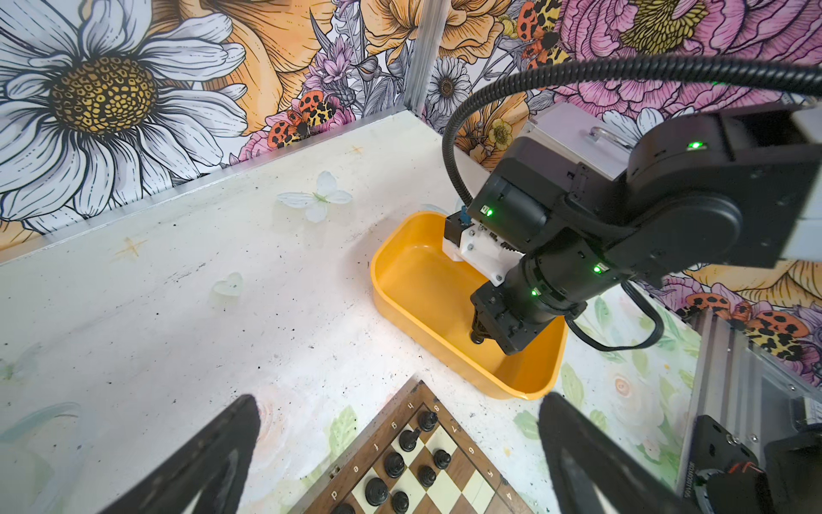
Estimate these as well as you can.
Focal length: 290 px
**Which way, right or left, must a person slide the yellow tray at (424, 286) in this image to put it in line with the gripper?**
Left

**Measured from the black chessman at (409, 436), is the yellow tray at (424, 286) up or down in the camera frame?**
Up

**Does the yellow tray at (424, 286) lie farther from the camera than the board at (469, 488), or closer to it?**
Farther

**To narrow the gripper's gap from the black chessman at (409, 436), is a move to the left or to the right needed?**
Right

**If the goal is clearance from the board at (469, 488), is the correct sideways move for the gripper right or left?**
Left

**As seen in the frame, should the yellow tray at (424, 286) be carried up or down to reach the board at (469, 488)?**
Down

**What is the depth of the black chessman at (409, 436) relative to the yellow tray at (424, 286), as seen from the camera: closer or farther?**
Closer

